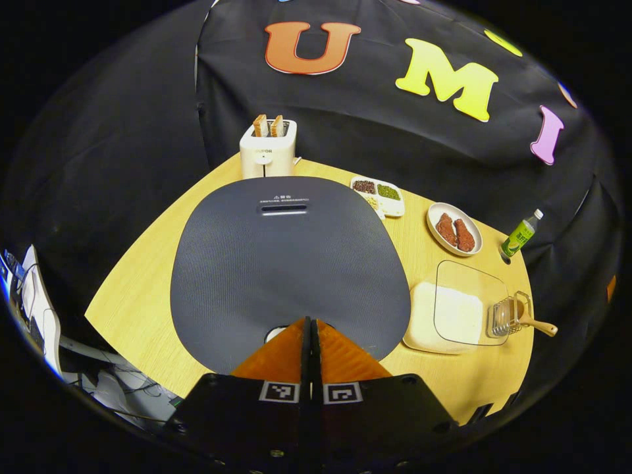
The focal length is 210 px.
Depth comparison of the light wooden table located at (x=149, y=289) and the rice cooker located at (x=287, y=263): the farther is the light wooden table.
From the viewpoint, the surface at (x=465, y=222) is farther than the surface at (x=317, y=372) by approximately 411 millimeters.
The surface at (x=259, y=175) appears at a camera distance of 413 millimeters.
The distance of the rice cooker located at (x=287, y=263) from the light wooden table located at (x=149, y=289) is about 316 millimeters.
